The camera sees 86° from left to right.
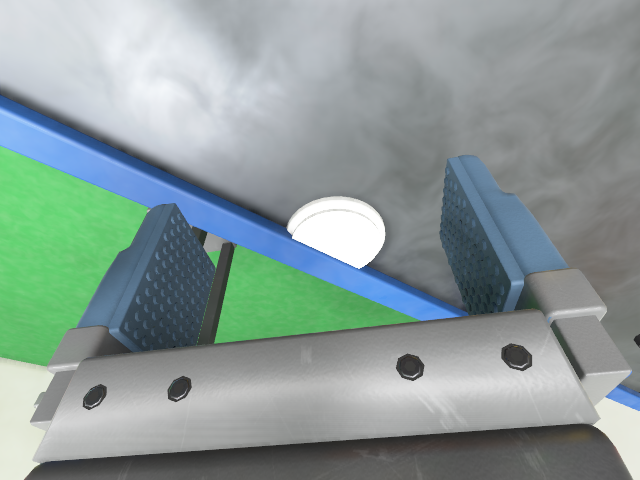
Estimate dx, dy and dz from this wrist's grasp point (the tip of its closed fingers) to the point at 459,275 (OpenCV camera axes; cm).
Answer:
(4.9, 2.0, -1.5)

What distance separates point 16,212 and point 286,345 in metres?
1.830

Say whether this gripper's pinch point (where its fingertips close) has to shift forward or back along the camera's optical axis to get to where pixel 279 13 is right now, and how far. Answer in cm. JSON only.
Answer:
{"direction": "forward", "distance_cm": 8.0}

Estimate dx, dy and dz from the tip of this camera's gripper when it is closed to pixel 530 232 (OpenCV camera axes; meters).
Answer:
(0.053, 0.006, -0.048)

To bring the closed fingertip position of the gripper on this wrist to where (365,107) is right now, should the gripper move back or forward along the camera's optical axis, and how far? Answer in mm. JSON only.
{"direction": "forward", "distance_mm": 123}

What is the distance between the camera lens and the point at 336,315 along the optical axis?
6.547 ft

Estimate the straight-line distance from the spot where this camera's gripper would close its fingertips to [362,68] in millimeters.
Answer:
154

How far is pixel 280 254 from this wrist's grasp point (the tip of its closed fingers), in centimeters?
21.2

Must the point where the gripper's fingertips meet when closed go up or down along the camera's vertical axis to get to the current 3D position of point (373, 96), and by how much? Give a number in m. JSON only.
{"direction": "up", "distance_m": 0.097}

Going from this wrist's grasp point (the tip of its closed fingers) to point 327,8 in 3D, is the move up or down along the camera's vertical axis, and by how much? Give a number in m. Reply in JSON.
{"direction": "up", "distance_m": 0.134}

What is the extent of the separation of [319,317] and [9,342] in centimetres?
195.3

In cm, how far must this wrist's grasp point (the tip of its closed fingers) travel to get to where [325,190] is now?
18.0

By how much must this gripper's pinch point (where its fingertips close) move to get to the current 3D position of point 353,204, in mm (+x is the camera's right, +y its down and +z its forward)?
(32, -25, 179)

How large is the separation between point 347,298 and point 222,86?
5.598 feet

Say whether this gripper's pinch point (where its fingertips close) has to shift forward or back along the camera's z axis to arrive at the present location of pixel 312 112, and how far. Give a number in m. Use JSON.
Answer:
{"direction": "forward", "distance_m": 0.125}

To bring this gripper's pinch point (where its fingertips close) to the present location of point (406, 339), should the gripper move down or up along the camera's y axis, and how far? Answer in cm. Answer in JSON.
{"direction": "down", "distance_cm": 2.6}

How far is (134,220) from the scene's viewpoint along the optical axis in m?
1.449

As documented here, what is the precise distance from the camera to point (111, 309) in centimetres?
9.1

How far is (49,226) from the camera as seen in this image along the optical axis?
1.463 meters

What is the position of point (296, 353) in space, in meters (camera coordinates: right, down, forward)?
(-0.005, 0.022, 0.066)
